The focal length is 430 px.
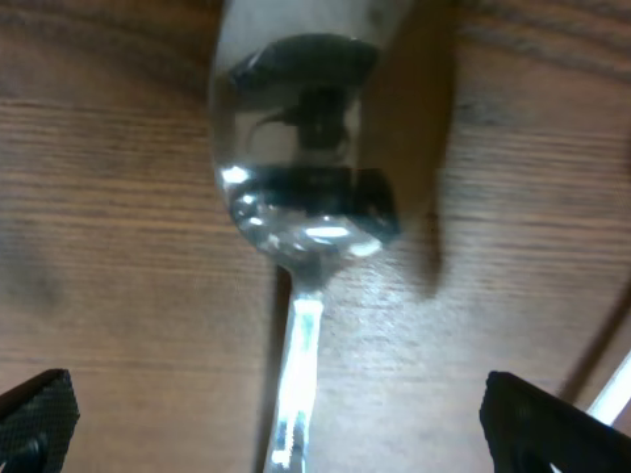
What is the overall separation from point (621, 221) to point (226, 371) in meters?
0.106

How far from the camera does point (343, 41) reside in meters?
0.075

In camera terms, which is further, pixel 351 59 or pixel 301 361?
pixel 301 361

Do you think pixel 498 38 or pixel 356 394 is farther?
pixel 356 394

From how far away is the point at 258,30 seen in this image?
0.073 metres

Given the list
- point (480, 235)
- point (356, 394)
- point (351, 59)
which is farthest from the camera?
point (356, 394)

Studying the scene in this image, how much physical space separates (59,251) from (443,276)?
0.093m

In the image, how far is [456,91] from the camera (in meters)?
0.086

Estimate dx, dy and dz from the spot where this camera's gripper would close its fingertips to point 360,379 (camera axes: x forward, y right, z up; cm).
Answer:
(3.2, 2.3, -0.7)

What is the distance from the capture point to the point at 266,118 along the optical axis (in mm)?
74

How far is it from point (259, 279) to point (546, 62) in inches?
2.95

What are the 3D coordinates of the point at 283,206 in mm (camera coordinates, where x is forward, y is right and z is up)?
(76, -6, 5)

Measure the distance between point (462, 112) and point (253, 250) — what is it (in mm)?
54

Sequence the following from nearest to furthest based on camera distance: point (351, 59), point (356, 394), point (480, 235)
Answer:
point (351, 59) < point (480, 235) < point (356, 394)

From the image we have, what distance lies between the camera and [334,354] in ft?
0.394

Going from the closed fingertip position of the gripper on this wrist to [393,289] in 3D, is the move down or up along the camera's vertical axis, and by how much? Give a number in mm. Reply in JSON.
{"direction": "up", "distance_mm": 21}

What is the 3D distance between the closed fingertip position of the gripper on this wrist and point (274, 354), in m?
0.024

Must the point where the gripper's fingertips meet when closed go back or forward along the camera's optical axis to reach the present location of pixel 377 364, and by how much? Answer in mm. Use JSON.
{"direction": "forward", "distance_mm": 29}

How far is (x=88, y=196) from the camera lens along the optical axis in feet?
0.290

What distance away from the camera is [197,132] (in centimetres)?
8.4

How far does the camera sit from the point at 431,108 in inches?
3.43

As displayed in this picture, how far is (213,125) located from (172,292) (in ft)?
0.149

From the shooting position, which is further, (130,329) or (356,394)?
(356,394)

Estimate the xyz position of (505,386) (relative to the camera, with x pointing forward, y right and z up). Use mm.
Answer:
(90, 38, -30)

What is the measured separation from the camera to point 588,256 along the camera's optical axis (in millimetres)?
111

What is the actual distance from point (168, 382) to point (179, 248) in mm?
47

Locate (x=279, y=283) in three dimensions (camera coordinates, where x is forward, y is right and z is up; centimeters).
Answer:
(10.6, -0.9, -1.2)
